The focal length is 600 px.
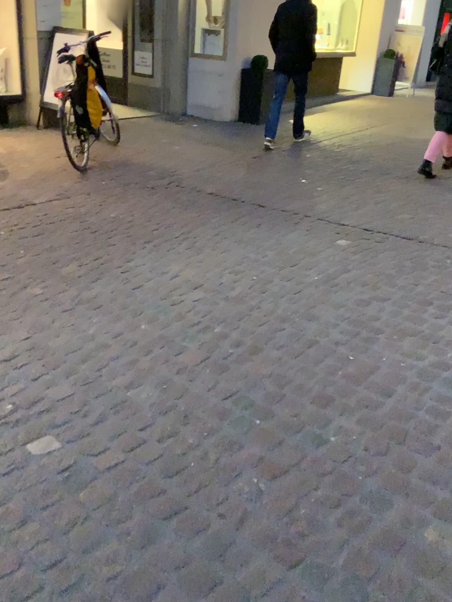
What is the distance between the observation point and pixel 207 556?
1560 millimetres

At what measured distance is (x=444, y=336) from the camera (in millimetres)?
2704

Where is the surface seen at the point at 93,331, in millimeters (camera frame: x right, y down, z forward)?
(-605, 138, 2748)

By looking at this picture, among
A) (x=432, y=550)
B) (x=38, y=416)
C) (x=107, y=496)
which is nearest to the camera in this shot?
(x=432, y=550)

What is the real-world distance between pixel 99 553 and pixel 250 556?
389 millimetres

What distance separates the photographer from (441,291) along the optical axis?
3.19 meters

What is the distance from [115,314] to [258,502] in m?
1.43

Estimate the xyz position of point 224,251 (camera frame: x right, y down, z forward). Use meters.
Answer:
(-0.01, -0.31, 3.74)

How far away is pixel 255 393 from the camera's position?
228cm

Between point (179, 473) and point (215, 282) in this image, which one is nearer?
point (179, 473)

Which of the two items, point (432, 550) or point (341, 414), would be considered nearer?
point (432, 550)

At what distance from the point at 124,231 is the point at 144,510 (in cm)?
263

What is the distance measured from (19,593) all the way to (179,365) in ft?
3.76

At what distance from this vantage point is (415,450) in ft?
6.45

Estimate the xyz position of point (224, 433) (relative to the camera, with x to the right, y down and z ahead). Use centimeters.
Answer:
(-1, 45, 204)

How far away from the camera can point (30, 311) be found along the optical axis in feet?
9.63

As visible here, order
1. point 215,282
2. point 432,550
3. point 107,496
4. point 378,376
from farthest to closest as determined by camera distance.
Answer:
1. point 215,282
2. point 378,376
3. point 107,496
4. point 432,550

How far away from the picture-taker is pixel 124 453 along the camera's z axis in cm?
194

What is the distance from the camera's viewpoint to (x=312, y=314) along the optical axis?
2.94m

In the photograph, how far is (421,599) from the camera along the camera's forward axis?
1.46 m

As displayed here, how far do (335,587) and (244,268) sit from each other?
219cm

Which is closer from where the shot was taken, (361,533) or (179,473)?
(361,533)

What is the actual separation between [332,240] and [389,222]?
625mm
